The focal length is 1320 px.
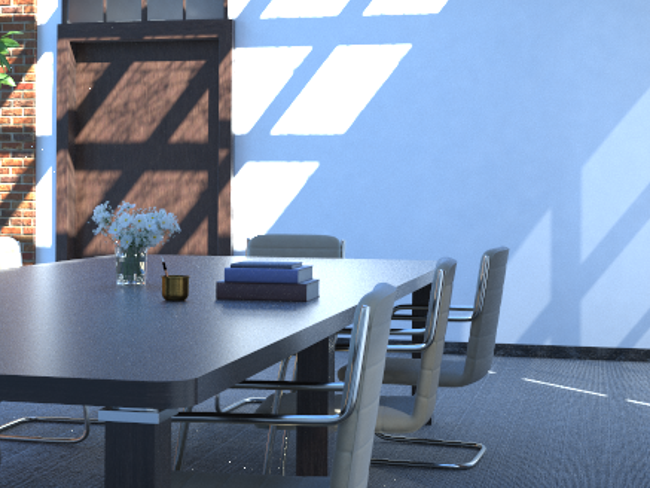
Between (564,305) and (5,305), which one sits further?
(564,305)

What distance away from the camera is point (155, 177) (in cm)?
1000

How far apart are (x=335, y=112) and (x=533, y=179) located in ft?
4.92

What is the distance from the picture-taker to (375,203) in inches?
378

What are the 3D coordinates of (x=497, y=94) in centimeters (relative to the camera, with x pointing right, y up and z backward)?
(122, 106, -941)

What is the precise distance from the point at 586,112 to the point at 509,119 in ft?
1.75

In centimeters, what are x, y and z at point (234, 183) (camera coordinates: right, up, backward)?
(-68, 45, -982)

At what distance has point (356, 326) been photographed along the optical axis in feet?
9.96

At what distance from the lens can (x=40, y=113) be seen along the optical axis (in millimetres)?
10110

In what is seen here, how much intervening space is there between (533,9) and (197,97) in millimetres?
2560

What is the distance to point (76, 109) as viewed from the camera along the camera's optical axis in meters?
10.1

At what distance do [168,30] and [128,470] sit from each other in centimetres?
762

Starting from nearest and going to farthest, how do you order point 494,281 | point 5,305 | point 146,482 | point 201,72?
point 146,482 < point 5,305 < point 494,281 < point 201,72

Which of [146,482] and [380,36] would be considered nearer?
[146,482]

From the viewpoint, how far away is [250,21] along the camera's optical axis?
9751mm

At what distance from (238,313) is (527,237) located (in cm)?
591

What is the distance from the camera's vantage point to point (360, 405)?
3.05 m

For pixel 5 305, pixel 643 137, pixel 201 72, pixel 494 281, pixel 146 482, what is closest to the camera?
pixel 146 482

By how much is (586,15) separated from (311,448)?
5927mm

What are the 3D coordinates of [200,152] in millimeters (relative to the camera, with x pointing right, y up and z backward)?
(-947, 693, -9923)

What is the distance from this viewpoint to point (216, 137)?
32.5 feet

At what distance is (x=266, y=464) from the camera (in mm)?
4508

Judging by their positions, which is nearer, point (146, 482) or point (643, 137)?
point (146, 482)
